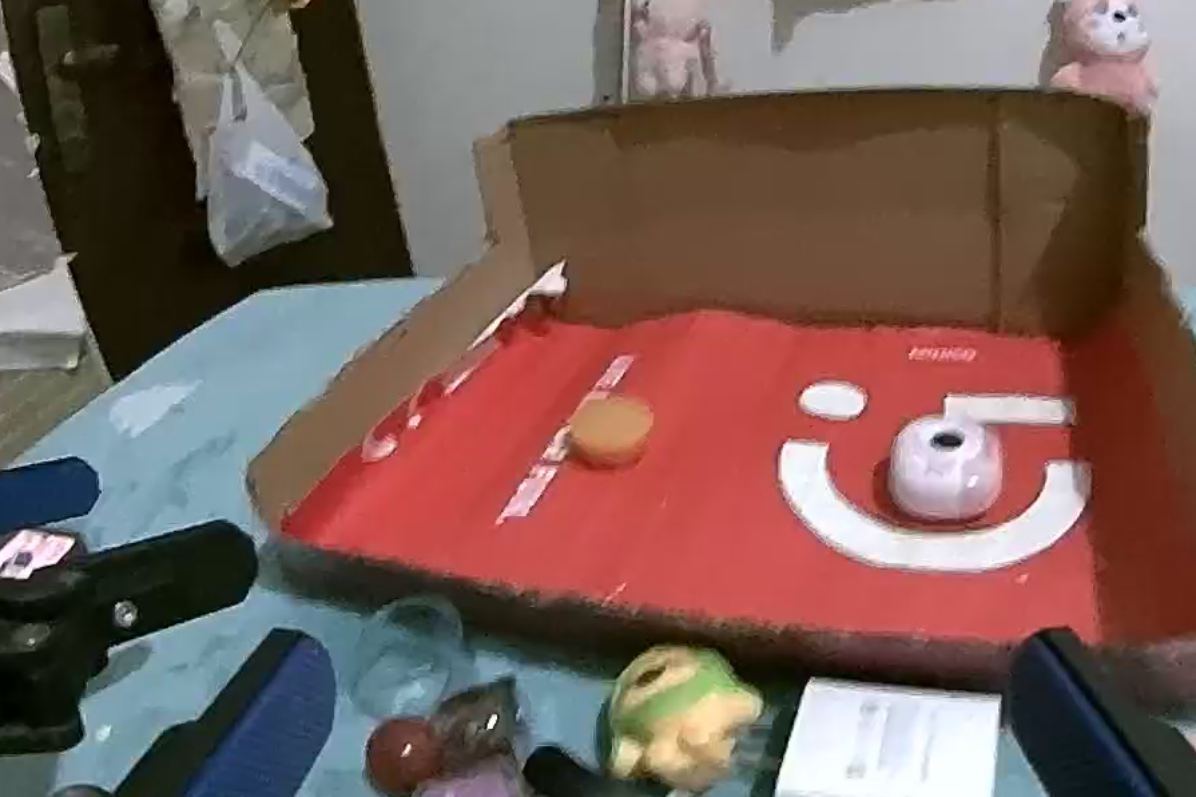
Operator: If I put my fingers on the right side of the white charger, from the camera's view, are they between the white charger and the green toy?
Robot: no
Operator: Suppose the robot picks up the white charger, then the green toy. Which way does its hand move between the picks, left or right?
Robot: left
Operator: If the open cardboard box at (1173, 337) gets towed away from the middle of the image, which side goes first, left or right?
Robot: right
